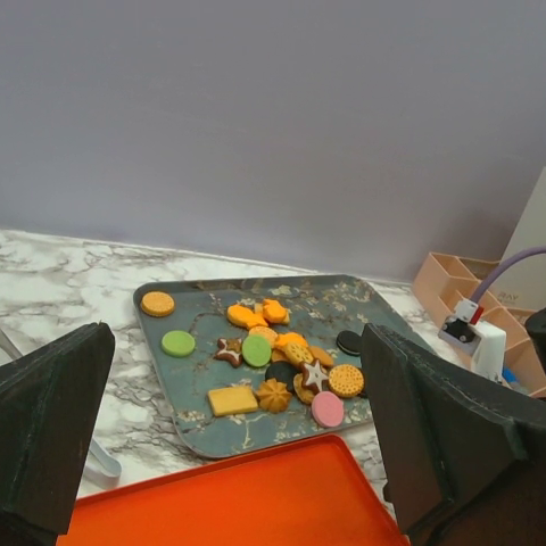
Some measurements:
How much does the wrist need to advance for the fingertips to be even with the dark flowered tray at <204, 432>?
Approx. 10.7 cm.
Which way is the orange tray at <230, 505>, left or right of the gripper jaws?
Left.
left or right of the jaws: the dark flowered tray at <204, 432>
Left.
Would the hand remain short of the orange tray at <230, 505> following a 4 cm forward move along its axis?
No.
How big is the gap between the gripper tips and the cookies at <274, 364>?
Approx. 44.7 cm.
